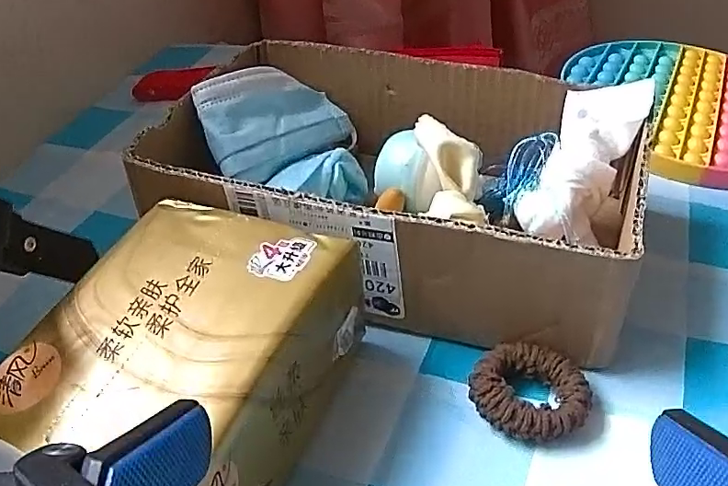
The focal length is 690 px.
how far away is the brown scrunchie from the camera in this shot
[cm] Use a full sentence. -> As far as I can tell, the brown scrunchie is 24.8 centimeters from the camera.
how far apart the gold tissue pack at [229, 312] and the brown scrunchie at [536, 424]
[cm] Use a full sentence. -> Measured point to point, the gold tissue pack at [229, 312] and the brown scrunchie at [536, 424] are 11.8 centimeters apart.
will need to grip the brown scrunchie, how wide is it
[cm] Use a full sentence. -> The estimated width of the brown scrunchie is 4.8 centimeters.
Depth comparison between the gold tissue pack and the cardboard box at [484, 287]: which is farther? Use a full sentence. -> Out of the gold tissue pack and the cardboard box at [484, 287], the one further from the camera is the cardboard box.
